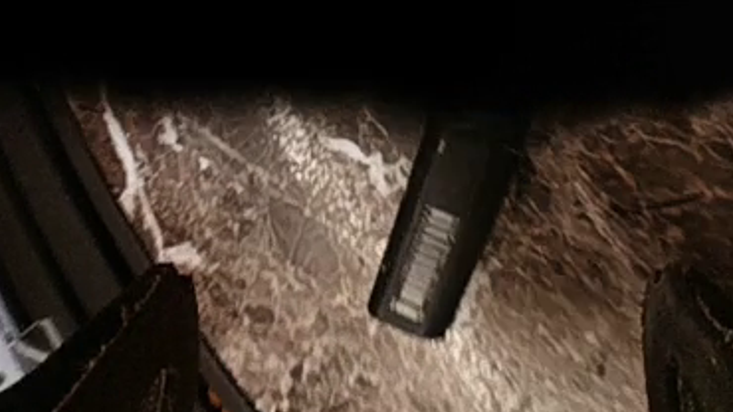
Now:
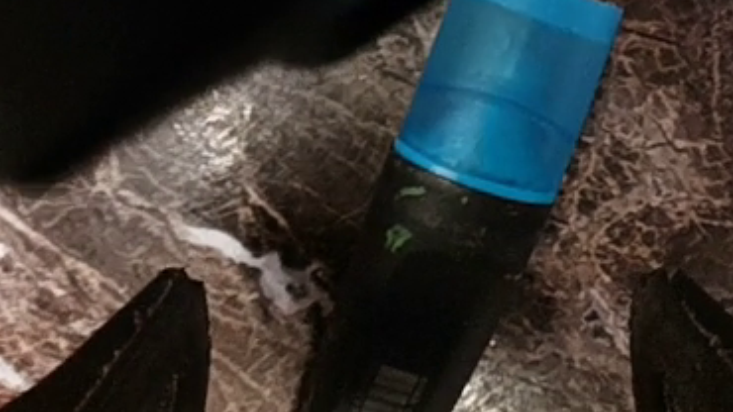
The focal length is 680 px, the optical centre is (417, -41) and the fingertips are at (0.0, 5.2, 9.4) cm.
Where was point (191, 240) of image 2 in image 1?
[329, 147]
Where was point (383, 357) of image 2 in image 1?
[432, 205]
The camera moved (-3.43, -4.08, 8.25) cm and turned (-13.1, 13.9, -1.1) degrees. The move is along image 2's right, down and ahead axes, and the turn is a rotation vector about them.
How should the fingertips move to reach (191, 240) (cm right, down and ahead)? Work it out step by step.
In image 1: (329, 147)
Lens distortion: large, but it mostly cancels out here
Corrected for the turn = (329, 147) rotated by (13.1, -13.9, 1.1) degrees = (156, -11)
Disparity in y = -11 - 240 = -251 px
Pixels from centre = -11 - (-41) = 30 px
Depth = (focal length * move down - pixels from centre * move ahead) / disparity = (680 * (-4.08) - 30 * 8.25) / (-251) = (-2774.4 - 247.5) / (-251) = -3021.9 / (-251) = 12.0 cm
Right of the camera: about -4.4 cm
Down from the camera: about 5.5 cm
From the fingertips = (right, down, depth) - fingertips = (-4.4, 5.5, 12.0) - (0.0, 5.2, 9.4) = (-4.4, 0.3, 2.6) cm
If I closed now, would that point be between the fingertips? no
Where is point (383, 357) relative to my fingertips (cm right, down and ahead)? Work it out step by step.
In image 1: (432, 205)
Lens distortion: too large to triangulate
Depth by eye: about 9.9 cm
Right of the camera: about -0.6 cm
Down from the camera: about 6.6 cm
From the fingertips = (right, down, depth) - fingertips = (-0.6, 6.6, 9.9) - (0.0, 5.2, 9.4) = (-0.6, 1.4, 0.5) cm
If I closed now, would that point be between the fingertips? maybe
